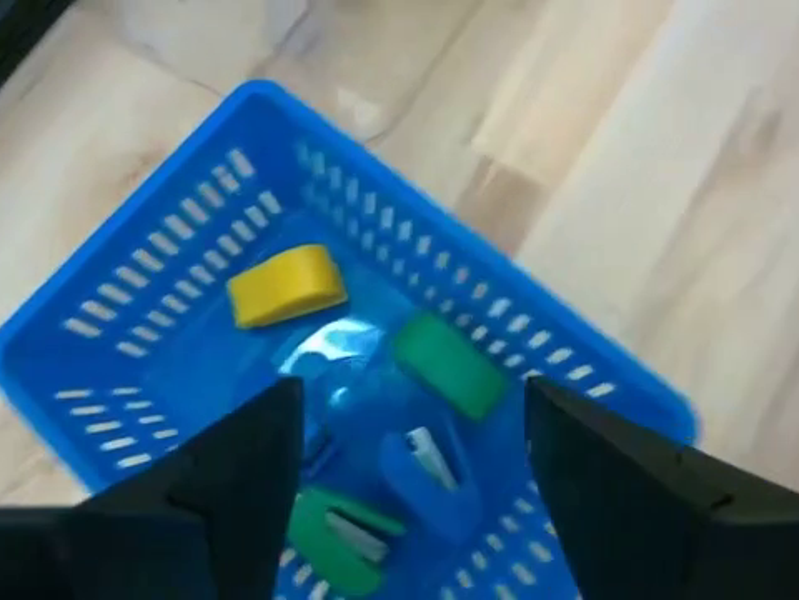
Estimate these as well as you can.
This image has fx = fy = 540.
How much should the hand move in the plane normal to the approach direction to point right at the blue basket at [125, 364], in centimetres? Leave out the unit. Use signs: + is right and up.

[-9.2, -2.5]

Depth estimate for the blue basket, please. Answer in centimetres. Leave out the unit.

18.1

